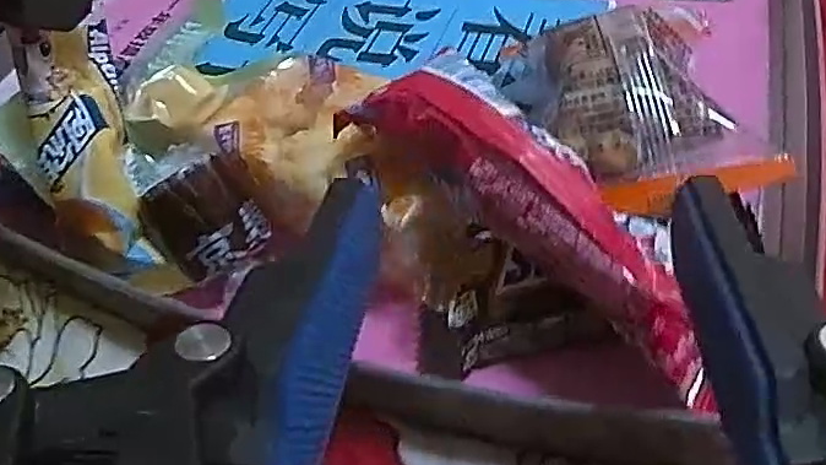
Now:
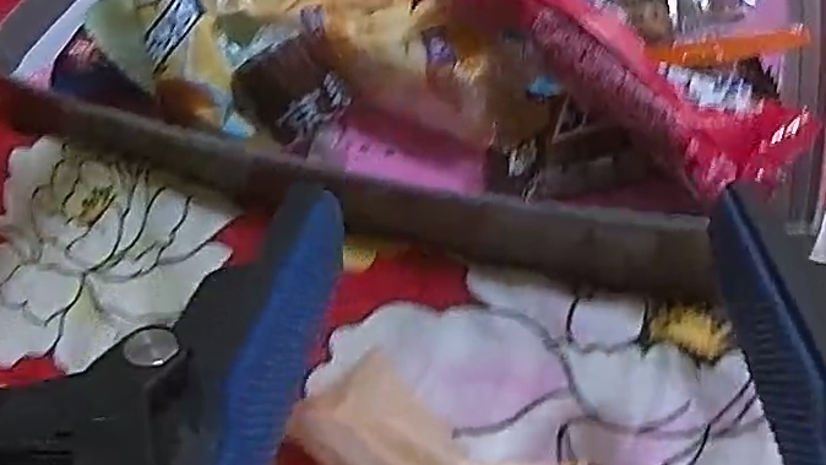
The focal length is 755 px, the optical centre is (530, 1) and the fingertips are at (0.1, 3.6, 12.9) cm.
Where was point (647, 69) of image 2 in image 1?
[604, 225]
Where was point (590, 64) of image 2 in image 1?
[536, 220]
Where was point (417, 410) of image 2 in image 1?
out of view
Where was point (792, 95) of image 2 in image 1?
[774, 232]
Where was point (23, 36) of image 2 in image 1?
out of view
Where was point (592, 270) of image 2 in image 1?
[541, 440]
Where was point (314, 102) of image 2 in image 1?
[226, 238]
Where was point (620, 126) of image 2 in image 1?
[573, 288]
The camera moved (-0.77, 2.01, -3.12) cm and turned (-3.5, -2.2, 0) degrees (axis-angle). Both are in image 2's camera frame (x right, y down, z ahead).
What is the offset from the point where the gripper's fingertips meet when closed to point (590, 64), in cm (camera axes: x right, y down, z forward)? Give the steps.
Same point in image 1: (536, 220)
Lens distortion: small
Corrected for the turn = (536, 220) rotated by (3.5, 2.2, 0) degrees = (565, 171)
Disparity in y = 171 - 64 = 107 px
Pixels from centre = 171 - 1 = 170 px
Depth = (focal length × move down - pixels from centre × move ahead) / disparity = (755 × 2.01 - 170 × (-3.12)) / 107 = (1517.55 - (-530.4)) / 107 = 2047.95 / 107 = 19.1 cm
Right of the camera = (x - centre x) × depth / focal length = (590 - 530) × 19.1 / 755 = 1.5 cm
Down from the camera = (y - centre y) × depth / focal length = (64 - 1) × 19.1 / 755 = 1.6 cm
From the fingertips = (right, down, depth) - fingertips = (1.5, 1.6, 19.1) - (0.1, 3.6, 12.9) = (1.4, -2.0, 6.2) cm
If I closed now, would that point be between the fingertips? no
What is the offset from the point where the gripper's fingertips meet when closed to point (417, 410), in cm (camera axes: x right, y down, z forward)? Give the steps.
Same point in image 1: out of view, so can't triangulate
Depth by eye ≈ 15.2 cm
Right of the camera ≈ -2.6 cm
Down from the camera ≈ 9.3 cm
From the fingertips = (right, down, depth) - fingertips = (-2.6, 9.3, 15.2) - (0.1, 3.6, 12.9) = (-2.7, 5.7, 2.3) cm
If I closed now, would that point be between the fingertips? no
